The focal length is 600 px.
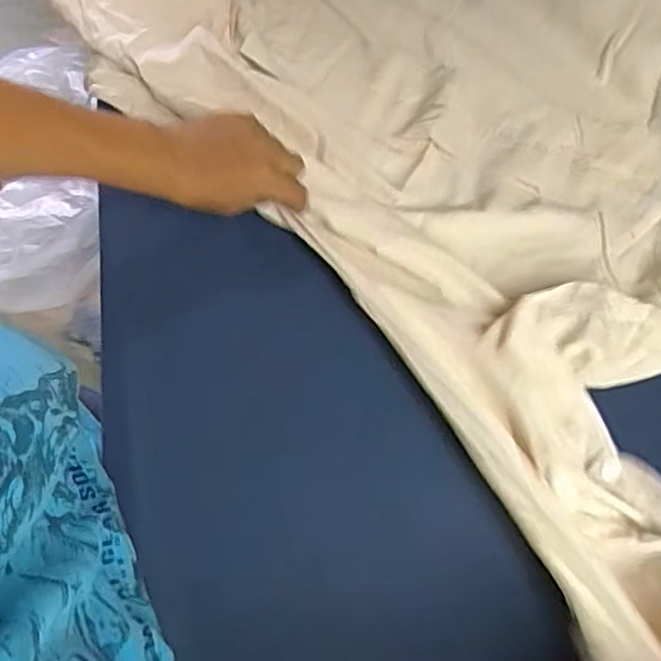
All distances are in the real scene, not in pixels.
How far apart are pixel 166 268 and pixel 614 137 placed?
0.392 m

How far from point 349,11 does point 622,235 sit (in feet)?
0.981

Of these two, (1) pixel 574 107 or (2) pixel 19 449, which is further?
(1) pixel 574 107

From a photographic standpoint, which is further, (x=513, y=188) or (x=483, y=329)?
(x=513, y=188)

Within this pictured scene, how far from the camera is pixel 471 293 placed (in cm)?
50.8

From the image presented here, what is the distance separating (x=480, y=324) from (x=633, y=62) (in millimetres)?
275

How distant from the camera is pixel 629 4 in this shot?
56.8cm

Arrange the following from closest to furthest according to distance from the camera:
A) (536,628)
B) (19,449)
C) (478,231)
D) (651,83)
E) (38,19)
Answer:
(19,449) → (536,628) → (478,231) → (651,83) → (38,19)

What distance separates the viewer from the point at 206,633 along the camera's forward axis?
0.461m

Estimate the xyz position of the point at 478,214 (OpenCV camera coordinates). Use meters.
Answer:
(0.109, -0.094, 0.520)

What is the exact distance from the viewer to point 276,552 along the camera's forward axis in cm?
49.8

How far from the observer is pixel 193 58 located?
497 millimetres

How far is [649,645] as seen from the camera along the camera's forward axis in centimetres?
41.3

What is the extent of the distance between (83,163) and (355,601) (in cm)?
38.1

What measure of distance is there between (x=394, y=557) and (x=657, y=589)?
0.163 meters

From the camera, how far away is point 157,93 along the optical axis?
501 millimetres

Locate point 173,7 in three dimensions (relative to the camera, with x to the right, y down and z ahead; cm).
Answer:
(-14.5, -29.4, 52.1)

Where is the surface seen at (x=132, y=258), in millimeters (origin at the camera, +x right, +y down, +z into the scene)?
(-166, -60, 471)

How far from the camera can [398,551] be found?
0.500 m

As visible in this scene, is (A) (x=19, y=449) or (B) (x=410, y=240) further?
(B) (x=410, y=240)

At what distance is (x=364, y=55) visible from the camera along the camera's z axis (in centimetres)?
55.2

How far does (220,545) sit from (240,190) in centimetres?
28.4

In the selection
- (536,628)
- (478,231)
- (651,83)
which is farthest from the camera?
(651,83)
